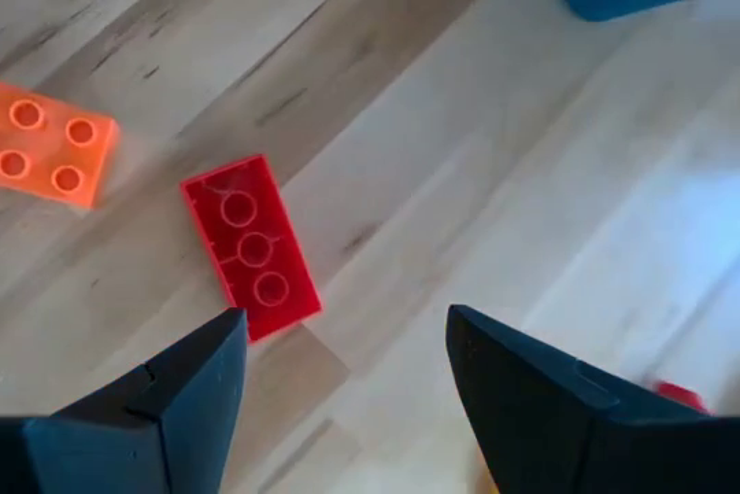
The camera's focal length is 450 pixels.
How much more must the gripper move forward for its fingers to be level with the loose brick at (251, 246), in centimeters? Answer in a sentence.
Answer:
To be level with the loose brick at (251, 246), the gripper must still advance 6.1 centimeters.
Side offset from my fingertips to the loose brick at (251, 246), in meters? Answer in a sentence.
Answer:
Laterally, the loose brick at (251, 246) lies away from the gripper tips by 0.033 meters to the left.
